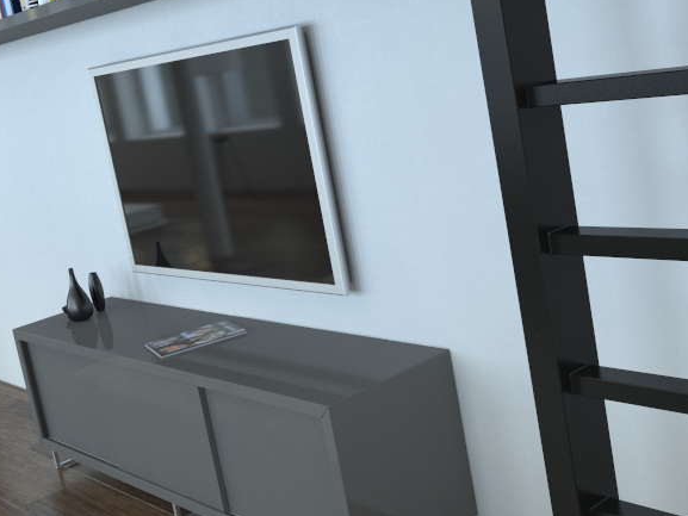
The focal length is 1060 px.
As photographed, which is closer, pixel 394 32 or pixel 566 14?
pixel 566 14

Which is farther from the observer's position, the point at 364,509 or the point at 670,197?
the point at 364,509

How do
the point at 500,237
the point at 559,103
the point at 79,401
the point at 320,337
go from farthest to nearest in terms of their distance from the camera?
the point at 79,401, the point at 320,337, the point at 500,237, the point at 559,103

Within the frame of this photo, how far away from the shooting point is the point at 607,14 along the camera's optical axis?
2288mm

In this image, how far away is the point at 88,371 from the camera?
12.6 ft

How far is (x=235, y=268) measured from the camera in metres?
3.57

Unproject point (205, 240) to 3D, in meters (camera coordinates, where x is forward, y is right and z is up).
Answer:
(3.67, -0.48, 0.06)

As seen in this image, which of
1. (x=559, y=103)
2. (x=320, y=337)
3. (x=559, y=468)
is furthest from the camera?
(x=320, y=337)

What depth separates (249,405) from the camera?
3051mm

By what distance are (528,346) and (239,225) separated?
1.67 m

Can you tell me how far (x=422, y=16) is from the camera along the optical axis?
269 cm

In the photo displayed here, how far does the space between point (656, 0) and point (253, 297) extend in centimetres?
187

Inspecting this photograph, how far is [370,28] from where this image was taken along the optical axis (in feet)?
9.35

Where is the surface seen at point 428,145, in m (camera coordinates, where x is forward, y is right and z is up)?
(2.81, 0.22, 0.30)

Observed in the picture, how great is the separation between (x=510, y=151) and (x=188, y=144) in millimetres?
1894

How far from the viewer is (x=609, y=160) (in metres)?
2.39

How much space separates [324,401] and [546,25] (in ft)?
4.01

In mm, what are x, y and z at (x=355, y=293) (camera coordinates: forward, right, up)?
(3217, 36, -108)

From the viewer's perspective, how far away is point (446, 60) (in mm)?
2675

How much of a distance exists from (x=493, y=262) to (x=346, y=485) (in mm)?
687

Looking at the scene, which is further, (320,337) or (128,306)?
(128,306)

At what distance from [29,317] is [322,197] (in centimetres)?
266

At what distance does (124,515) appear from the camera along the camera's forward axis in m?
3.76
